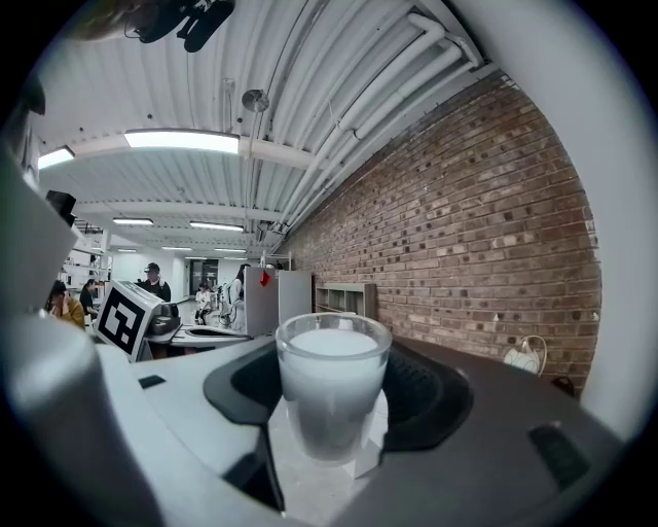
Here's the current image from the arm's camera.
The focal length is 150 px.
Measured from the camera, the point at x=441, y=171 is 30.2 in away.
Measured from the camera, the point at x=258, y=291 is 68.8 in away.
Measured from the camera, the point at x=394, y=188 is 43.7 in away.
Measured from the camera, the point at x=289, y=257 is 136.3 in away.
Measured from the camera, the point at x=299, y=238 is 123.0 in away.
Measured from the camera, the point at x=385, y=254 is 47.0 in away.
